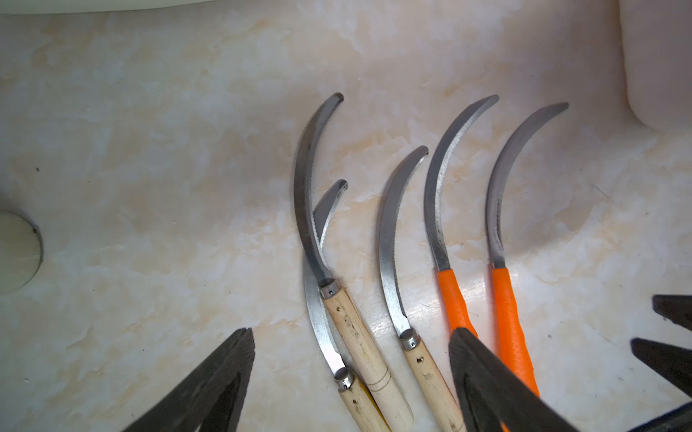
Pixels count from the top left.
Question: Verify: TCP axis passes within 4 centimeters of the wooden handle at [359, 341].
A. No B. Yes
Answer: A

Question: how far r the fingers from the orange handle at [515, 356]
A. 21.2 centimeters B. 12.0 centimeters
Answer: A

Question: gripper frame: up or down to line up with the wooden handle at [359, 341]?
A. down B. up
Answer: A

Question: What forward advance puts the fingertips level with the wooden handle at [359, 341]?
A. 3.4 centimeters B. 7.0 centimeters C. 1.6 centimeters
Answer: B

